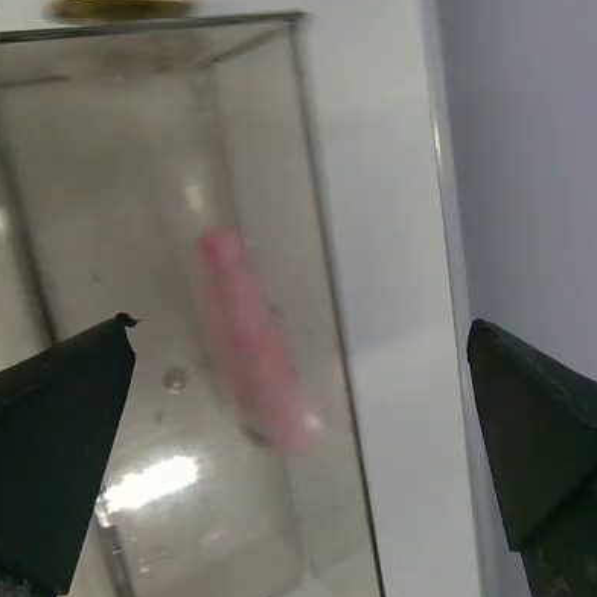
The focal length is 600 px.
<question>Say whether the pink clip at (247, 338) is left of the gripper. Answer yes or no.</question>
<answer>yes</answer>
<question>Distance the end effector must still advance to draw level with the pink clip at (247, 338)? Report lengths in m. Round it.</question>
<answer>0.04m</answer>
